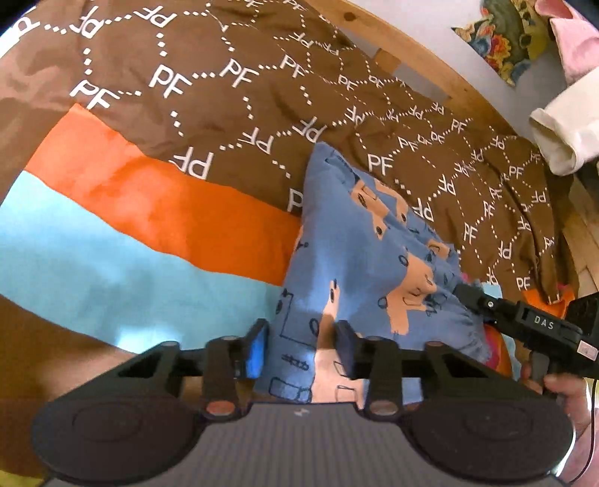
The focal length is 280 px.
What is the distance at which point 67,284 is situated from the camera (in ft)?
0.309

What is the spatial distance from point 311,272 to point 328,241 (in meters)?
0.027

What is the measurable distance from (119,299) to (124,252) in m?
0.026

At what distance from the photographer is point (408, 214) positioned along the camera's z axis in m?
0.270

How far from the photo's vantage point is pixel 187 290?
152mm

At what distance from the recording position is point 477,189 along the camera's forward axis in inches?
14.09

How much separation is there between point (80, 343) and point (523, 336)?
315mm

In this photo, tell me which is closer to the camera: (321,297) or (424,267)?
(321,297)

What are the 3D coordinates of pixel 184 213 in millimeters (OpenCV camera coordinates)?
(-77, -30, 170)

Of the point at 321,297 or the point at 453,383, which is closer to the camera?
the point at 453,383

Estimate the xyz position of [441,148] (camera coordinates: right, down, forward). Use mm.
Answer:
(229, -180, 389)

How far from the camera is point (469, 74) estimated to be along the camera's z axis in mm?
463

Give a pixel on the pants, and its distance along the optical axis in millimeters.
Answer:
[359, 240], 187 millimeters

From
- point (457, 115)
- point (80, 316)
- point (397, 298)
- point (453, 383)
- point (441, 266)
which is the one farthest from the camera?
point (457, 115)

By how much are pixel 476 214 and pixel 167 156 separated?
388 millimetres

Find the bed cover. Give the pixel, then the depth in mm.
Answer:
(225, 124), 215 mm

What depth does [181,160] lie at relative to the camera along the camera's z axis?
0.615 ft

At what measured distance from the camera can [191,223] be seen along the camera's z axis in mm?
171

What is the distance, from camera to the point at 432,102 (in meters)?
0.453
